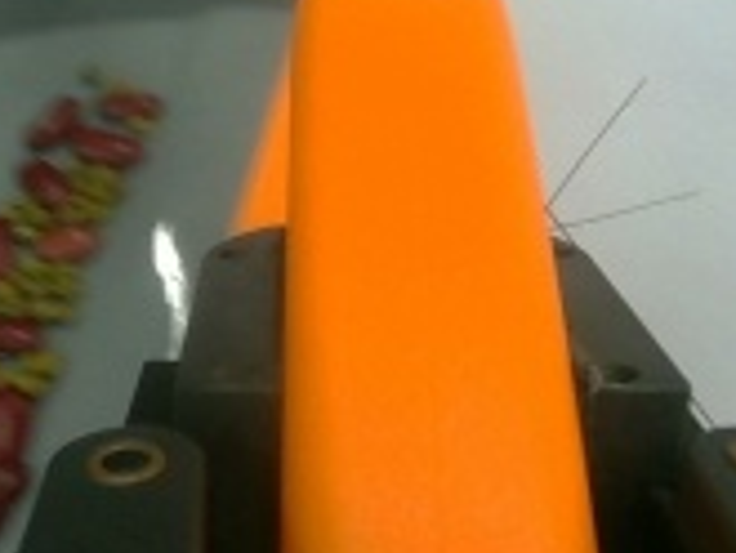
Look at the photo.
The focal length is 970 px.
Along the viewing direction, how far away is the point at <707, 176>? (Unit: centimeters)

I'd estimate 20.6 centimeters.

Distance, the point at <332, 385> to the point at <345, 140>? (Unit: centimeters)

I get 2.3 centimeters.

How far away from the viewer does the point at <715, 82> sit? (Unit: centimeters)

21.8 centimeters from the camera.

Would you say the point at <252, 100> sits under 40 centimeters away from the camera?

yes

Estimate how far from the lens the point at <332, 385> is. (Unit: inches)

3.0 inches, roughly.

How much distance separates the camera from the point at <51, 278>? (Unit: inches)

That's 7.6 inches.

